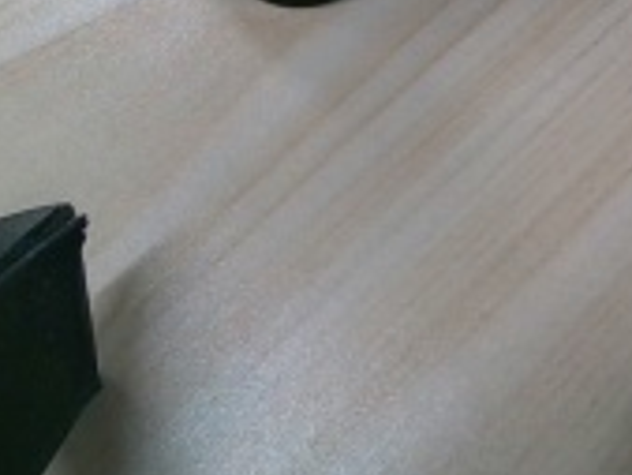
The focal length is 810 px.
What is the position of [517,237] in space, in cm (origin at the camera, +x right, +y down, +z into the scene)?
(2.6, 0.0, 10.3)

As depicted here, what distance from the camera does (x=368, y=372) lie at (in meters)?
0.099

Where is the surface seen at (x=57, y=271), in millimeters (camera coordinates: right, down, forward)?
(-24, 3, 81)

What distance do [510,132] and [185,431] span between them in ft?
0.185

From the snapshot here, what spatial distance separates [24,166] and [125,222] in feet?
0.055

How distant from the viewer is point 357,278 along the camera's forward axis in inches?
4.06

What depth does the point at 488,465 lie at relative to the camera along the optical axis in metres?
0.093

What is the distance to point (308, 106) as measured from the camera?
0.372 ft

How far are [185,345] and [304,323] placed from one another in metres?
0.015

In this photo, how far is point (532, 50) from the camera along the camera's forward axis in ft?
0.372

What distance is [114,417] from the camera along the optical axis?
3.93 inches

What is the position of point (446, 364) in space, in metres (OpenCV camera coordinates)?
(0.016, 0.015, 0.098)

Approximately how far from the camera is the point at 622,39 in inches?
4.44

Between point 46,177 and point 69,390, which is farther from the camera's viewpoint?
point 46,177

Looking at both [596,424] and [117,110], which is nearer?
[596,424]

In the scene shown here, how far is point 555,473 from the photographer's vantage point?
0.092m

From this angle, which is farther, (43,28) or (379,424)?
(43,28)

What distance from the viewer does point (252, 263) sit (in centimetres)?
10.5

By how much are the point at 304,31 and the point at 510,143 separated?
35mm

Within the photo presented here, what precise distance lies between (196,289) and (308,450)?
0.024 m
